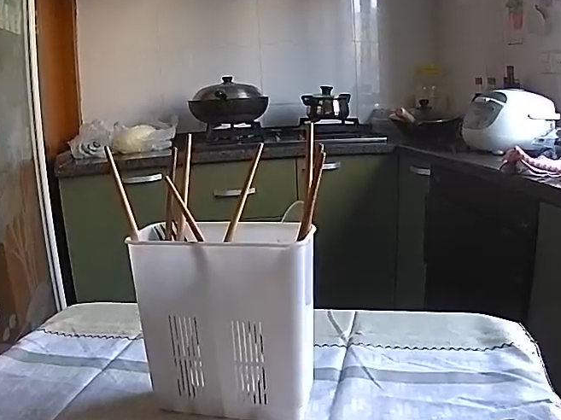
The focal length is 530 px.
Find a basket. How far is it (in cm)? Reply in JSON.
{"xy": [228, 326], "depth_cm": 40.1}
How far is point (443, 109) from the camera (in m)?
2.069
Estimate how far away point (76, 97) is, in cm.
215.8
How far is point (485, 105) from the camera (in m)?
1.512
